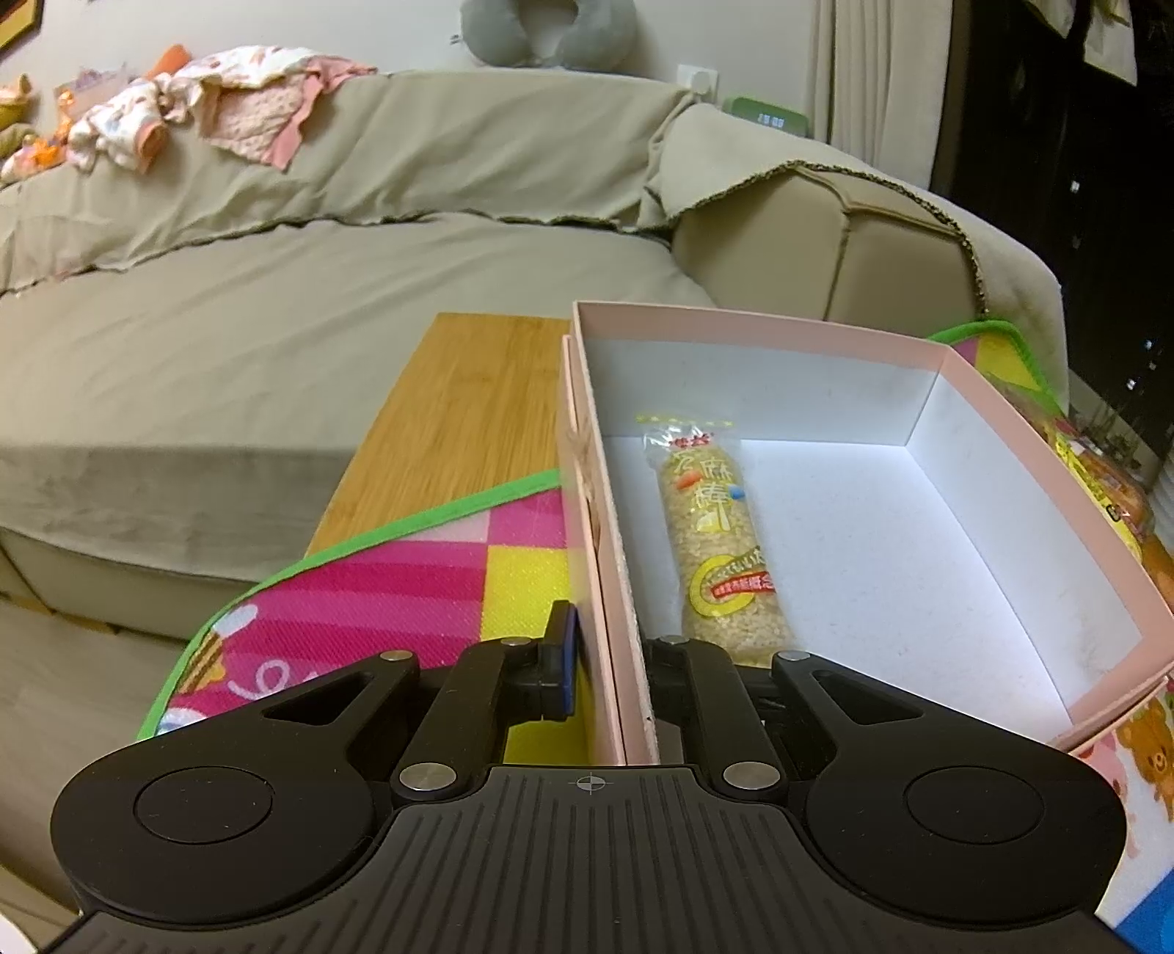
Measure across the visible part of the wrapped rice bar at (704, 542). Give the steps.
Real span ≈ 2.9 cm
Edges: (673, 551), (753, 528)
Apparent span = √((753 - 673)² + (551 - 528)²) = 83 px
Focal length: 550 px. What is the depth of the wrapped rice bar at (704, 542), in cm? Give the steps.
Distance from the camera = focal length × real span / apparent span = 550 × 2.9 / 83 = 19.2 cm
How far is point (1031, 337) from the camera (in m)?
0.373
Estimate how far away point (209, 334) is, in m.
0.478
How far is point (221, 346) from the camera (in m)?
0.462
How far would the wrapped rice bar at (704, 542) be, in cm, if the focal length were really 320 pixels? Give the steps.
Distance from the camera = focal length × real span / apparent span = 320 × 2.9 / 83 = 11.2 cm
